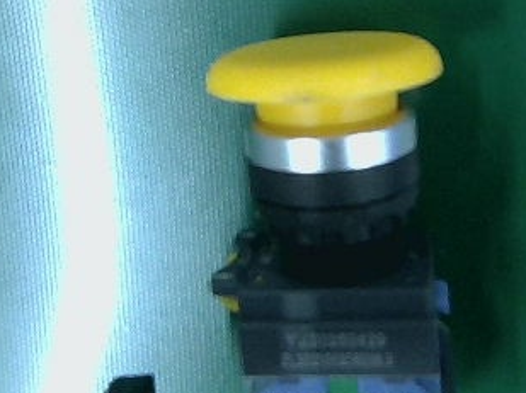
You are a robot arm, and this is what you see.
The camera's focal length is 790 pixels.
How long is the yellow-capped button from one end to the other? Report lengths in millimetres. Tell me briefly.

The overall length of the yellow-capped button works out to 38 mm.

